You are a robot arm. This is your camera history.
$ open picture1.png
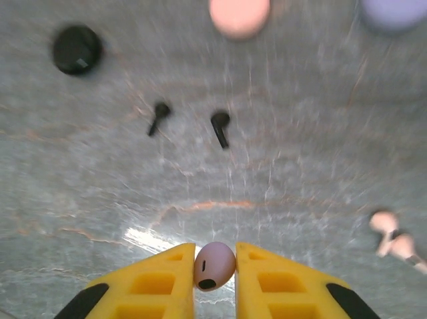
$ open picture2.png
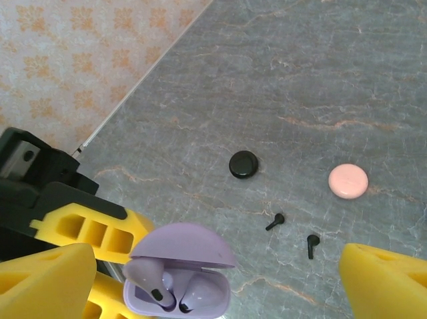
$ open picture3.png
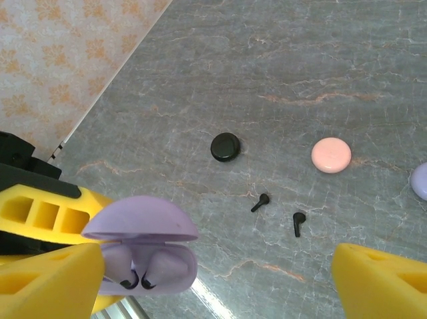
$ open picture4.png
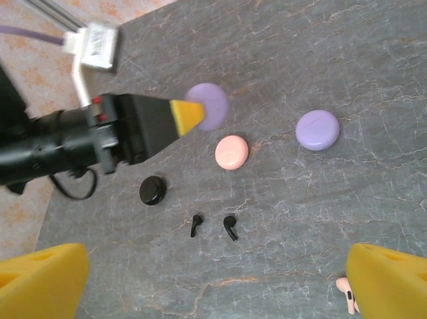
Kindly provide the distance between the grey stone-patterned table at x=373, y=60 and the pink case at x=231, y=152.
205 mm
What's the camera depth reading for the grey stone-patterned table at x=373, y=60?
307 mm
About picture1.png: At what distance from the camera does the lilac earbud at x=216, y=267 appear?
83 mm
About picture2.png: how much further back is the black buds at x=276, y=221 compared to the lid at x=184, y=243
270 mm
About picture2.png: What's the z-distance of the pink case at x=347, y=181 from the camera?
354 mm
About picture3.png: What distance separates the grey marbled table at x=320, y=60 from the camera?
419 mm
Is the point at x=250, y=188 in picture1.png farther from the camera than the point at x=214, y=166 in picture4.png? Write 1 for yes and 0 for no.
0
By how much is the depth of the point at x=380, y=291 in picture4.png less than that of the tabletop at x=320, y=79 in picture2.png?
378 mm
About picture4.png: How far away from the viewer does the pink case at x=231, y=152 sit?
358 mm
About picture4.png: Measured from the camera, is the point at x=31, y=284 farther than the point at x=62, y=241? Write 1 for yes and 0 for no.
0
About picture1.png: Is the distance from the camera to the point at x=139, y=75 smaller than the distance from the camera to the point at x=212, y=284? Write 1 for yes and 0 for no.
0
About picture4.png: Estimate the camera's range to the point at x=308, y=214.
300 mm
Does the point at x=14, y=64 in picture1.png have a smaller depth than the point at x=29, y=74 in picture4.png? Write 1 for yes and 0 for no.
1
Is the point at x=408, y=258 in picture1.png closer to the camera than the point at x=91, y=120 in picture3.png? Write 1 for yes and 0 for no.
1
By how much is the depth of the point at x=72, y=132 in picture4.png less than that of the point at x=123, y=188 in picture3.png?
273 mm
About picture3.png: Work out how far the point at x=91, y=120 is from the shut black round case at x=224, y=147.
365 mm
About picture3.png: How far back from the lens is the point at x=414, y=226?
299 mm
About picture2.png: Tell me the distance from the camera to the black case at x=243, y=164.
426 mm
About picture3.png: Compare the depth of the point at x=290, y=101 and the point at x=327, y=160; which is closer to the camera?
the point at x=327, y=160
